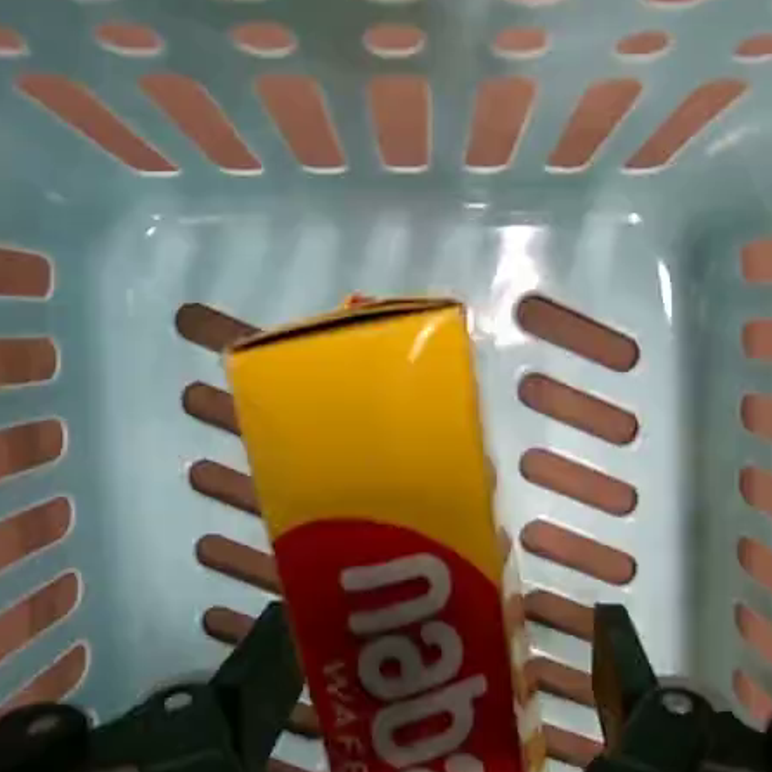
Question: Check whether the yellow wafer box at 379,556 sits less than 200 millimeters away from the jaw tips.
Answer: Yes

